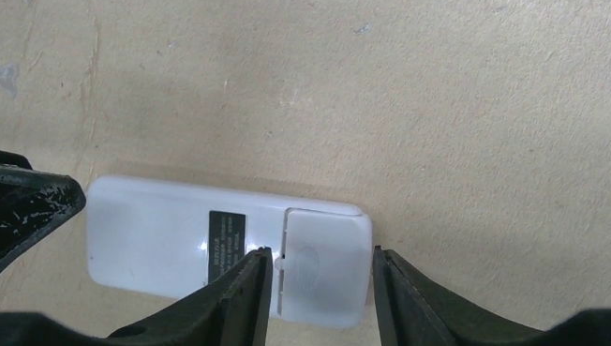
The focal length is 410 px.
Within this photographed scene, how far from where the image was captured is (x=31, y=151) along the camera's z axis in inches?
8.79

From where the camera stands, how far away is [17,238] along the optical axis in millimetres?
130

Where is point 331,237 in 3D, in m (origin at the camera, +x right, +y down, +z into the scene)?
(0.011, 0.027, 0.166)

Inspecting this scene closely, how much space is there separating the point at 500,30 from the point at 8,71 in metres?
0.24

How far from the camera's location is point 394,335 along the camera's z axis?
115 millimetres

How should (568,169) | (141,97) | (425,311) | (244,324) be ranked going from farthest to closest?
(141,97), (568,169), (244,324), (425,311)

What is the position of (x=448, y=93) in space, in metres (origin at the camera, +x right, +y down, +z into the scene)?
(0.060, -0.033, 0.167)

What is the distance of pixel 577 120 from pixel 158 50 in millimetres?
187

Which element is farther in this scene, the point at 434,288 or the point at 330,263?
the point at 330,263

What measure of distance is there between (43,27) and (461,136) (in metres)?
0.21

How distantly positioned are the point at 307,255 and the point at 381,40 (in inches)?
3.77

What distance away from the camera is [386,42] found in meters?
0.17

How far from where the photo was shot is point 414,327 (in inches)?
3.52

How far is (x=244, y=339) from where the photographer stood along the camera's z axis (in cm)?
10.8

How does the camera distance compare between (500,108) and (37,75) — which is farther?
(37,75)

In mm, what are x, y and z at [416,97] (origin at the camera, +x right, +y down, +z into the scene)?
(47, -32, 171)

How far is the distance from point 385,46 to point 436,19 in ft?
0.07

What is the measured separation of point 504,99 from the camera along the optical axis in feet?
0.53

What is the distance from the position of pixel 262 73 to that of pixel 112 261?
0.11 metres

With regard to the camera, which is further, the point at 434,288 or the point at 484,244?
the point at 484,244

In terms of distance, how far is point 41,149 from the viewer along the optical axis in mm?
222

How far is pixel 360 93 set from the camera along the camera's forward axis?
17.6 cm

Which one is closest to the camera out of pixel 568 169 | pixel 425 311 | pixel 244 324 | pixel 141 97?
pixel 425 311
